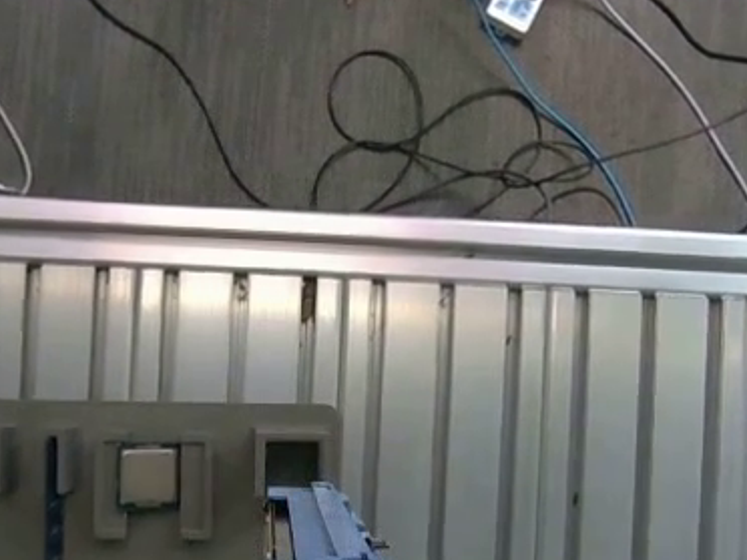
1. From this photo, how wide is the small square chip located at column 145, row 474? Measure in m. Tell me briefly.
About 0.032 m.
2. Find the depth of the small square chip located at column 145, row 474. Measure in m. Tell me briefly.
Roughly 0.440 m from the viewpoint.
